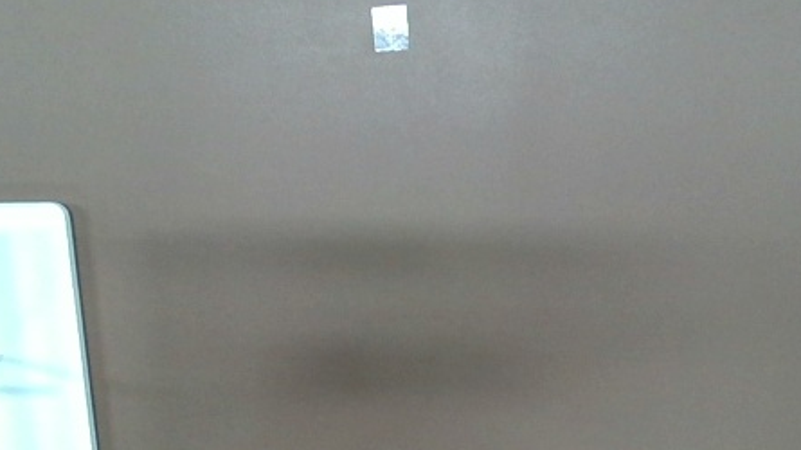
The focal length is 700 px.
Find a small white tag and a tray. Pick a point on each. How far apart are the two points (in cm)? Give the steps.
Small white tag: pixel (391, 27), depth ≈ 48.5 cm
Tray: pixel (20, 341), depth ≈ 52.8 cm
Difference across the image ≈ 36.1 cm
Depth difference = 52.8 - 48.5 = 4.3 cm
Straight-line distance = √(difference across the image² + depth difference²) = √(36.1² + 4.3²) = 36.4 cm
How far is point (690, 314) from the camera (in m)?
0.526
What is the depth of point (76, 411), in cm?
53.8
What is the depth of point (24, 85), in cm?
49.4
